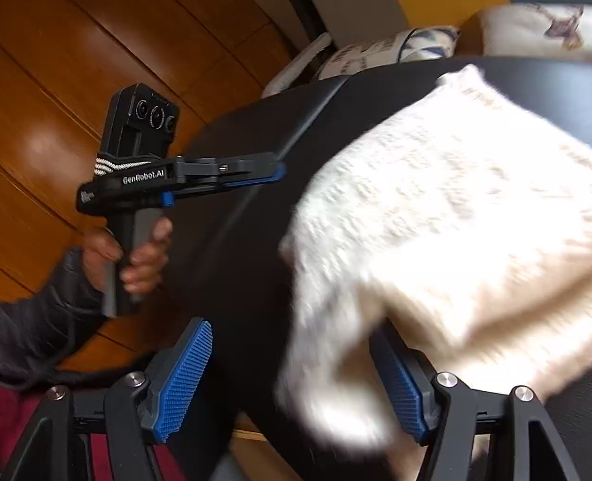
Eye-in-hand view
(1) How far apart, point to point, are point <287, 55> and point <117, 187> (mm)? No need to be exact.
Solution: 1686
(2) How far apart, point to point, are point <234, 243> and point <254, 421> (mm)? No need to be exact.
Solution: 265
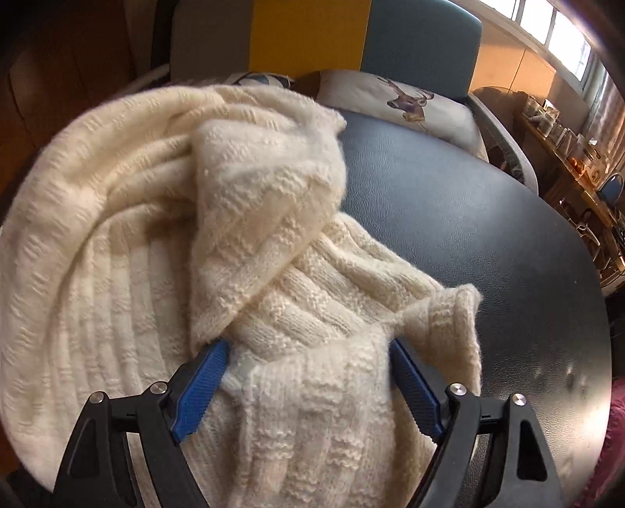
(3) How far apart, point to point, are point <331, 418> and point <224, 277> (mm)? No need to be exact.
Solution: 76
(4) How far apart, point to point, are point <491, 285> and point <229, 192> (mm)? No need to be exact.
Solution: 209
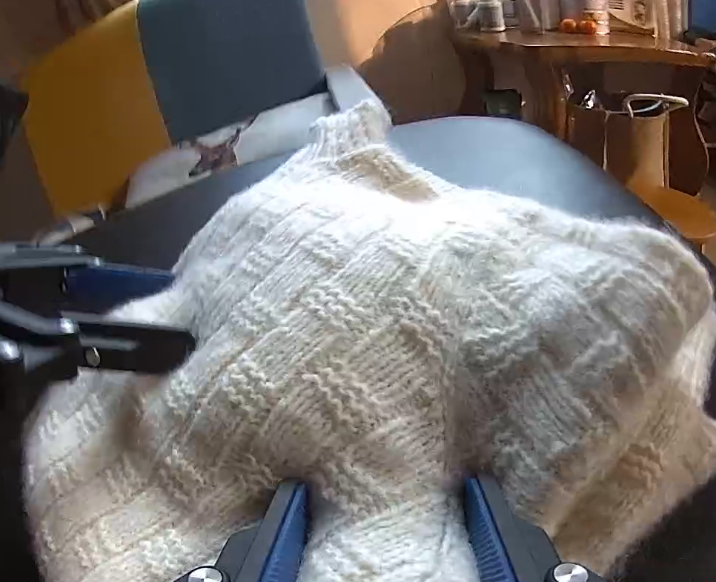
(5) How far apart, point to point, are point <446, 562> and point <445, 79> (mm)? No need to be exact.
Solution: 1367
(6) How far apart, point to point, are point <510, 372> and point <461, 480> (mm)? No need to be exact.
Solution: 31
